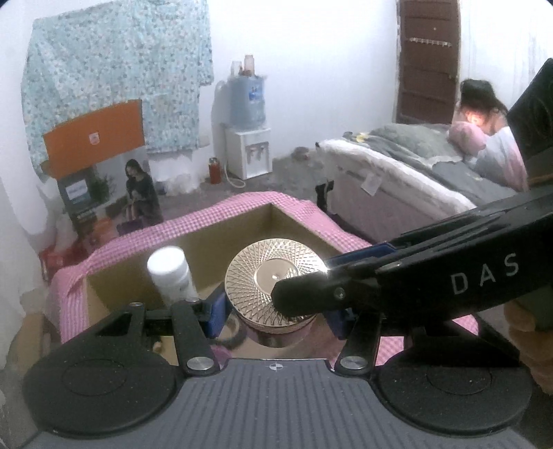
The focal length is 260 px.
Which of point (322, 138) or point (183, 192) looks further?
point (322, 138)

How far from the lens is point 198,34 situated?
4.248 feet

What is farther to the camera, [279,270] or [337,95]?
[337,95]

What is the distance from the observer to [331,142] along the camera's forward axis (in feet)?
2.662

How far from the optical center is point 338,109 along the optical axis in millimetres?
2205

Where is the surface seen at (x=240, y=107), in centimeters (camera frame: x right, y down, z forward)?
(-25.3, -81.9, 158.9)

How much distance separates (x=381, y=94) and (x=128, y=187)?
2629 millimetres

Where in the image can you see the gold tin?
(275, 273)

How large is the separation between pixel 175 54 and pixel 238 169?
3.086 feet

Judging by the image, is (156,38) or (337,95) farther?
(337,95)

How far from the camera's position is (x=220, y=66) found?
150.2cm

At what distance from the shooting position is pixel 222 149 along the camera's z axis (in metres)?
1.819

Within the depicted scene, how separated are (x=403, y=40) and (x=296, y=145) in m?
1.923

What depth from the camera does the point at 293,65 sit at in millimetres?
1764

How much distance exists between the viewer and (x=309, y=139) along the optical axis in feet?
7.186

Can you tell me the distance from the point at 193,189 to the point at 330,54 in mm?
1640

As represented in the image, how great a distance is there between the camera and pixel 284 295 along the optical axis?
0.114 meters

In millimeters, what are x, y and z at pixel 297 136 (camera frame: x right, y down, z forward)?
(168, -796, 2111)
